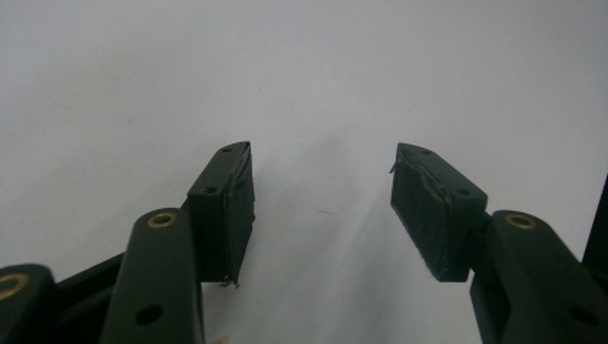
**Question:** Which one is deeper in the image, point [567, 42] or point [48, 234]?
**Answer:** Point [567, 42] lies farther out.

**Question:** What's the as-the-crow-flies distance from point [567, 42] to point [43, 184]?
**Answer:** 27.7 cm or so.

**Question:** Say which is more distant from the camera: point [89, 118] or point [439, 37].
**Answer:** It would be point [439, 37].

**Question:** Find the distance between point [70, 33] and the camera.
**Answer:** About 12.6 cm.

**Question:** Distance of point [43, 184] from the lens?
**Answer:** It's about 10.7 cm away.

